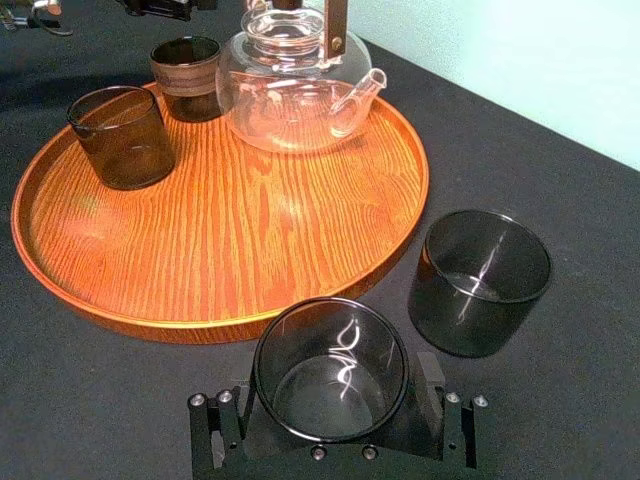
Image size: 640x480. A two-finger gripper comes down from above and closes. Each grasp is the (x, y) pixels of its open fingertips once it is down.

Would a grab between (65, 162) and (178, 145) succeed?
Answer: Yes

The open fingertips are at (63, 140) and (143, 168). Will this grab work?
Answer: Yes

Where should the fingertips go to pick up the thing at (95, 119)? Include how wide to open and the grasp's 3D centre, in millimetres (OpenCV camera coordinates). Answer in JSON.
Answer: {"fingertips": [[70, 154], [178, 123]], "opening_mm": 88, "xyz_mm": [-162, -89, 324]}

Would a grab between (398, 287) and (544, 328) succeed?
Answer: Yes

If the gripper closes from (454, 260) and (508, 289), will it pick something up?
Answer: No

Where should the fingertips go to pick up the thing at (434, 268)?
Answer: [[403, 253], [552, 316]]

